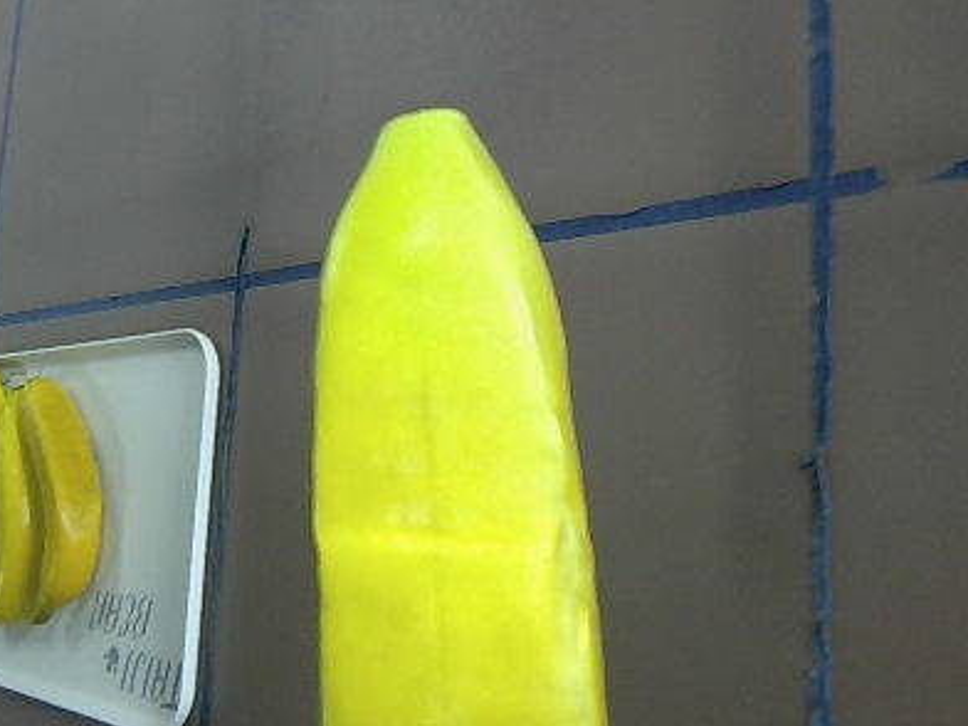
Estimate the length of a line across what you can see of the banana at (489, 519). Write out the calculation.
Actual size ≈ 3.4 cm
Opposite edges: (318, 534), (584, 511)
Apparent size = √((584 − 318)² + (534 − 511)²) = 267 px
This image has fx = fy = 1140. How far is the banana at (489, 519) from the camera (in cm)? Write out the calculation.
Depth = focal length × actual size / apparent size = 1140 × 3.4 / 267 = 14.5 cm
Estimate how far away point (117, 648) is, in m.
0.796
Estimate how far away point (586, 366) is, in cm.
53.6
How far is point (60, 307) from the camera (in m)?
0.942
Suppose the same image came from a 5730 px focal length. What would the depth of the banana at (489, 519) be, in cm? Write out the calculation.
Depth = focal length × actual size / apparent size = 5730 × 3.4 / 267 = 73.0 cm
